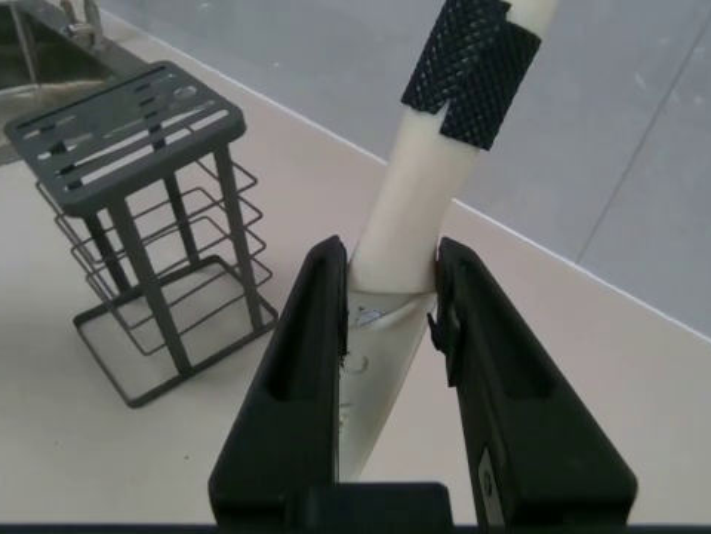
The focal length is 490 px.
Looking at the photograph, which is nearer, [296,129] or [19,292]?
[19,292]

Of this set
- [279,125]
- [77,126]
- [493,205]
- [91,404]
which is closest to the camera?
[77,126]

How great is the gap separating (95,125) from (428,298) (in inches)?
10.44

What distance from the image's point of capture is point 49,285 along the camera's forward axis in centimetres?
45.8

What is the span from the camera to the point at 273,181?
61.1 centimetres

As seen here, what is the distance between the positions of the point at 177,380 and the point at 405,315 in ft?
1.056

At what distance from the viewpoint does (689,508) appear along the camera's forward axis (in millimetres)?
349

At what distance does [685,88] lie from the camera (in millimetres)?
372

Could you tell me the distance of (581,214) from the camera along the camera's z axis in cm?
49.1

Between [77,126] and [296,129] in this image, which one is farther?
[296,129]

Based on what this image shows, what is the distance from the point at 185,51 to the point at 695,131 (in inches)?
32.28

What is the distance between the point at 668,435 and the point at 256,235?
42.8cm

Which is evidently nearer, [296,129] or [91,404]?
[91,404]

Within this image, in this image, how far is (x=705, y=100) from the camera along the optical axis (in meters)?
0.365

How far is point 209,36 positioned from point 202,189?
15.36 inches

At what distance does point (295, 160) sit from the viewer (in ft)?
2.133

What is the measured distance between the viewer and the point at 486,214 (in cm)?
58.6

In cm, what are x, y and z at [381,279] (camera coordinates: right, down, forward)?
(0.6, 0.3, 11.3)

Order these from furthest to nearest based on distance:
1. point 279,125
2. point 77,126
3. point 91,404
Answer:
point 279,125
point 91,404
point 77,126

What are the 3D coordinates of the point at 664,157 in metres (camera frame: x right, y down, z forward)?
(0.262, -0.092, 0.406)

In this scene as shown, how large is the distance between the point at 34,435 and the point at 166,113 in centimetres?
25.5

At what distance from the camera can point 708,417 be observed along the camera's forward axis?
0.402 m

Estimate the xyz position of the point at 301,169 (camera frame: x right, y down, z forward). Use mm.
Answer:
(-72, -127, 633)
